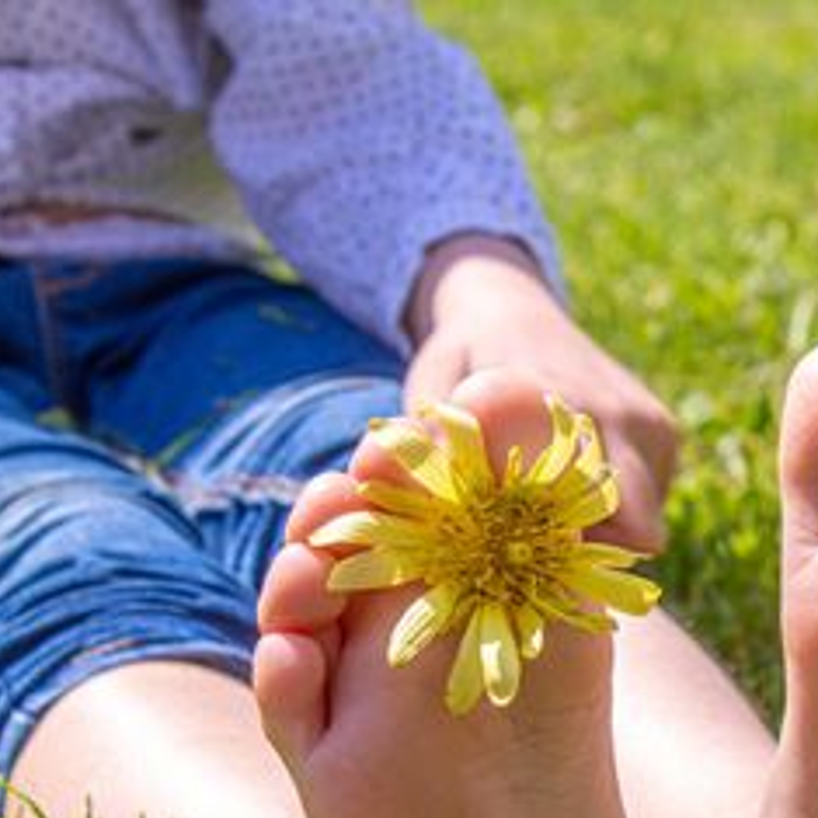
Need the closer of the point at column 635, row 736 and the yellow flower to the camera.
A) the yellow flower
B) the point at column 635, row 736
A) the yellow flower
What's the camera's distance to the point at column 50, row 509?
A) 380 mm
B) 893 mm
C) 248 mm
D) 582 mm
B) 893 mm
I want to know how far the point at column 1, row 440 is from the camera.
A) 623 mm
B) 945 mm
B) 945 mm
